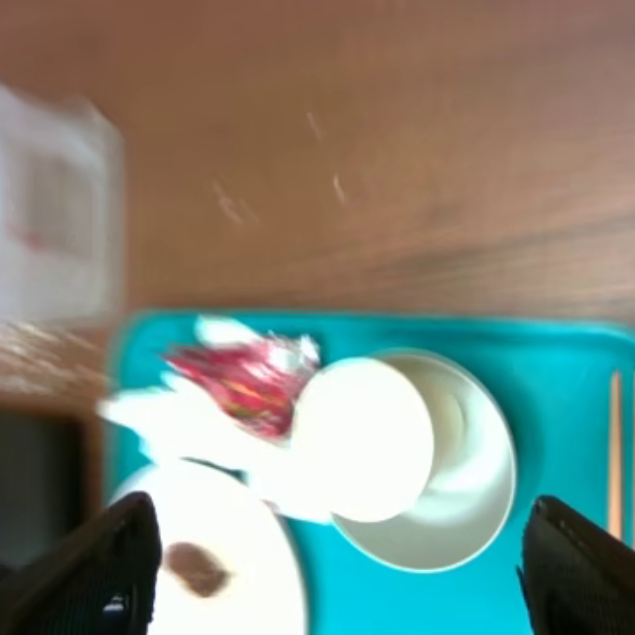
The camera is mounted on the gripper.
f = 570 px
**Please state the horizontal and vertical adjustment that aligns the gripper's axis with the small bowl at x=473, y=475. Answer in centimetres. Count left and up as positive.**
[-7.6, -14.8]

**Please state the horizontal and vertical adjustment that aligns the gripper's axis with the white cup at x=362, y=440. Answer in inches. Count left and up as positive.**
[-0.4, -3.7]

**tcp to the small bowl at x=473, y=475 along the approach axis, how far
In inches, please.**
7.4

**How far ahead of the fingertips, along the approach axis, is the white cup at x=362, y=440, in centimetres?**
15.0

